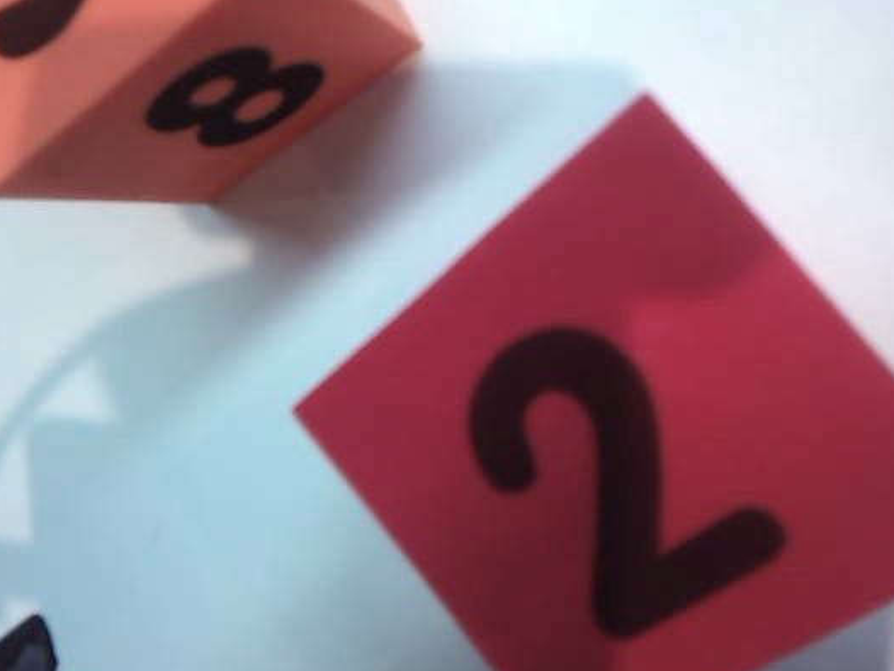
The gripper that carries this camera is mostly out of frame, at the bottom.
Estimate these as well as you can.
fingers to the orange cube forward along the gripper's axis: 26mm
the orange cube side relative to gripper (left/right): left
up/down move to align with the orange cube (tool frame): 64mm up
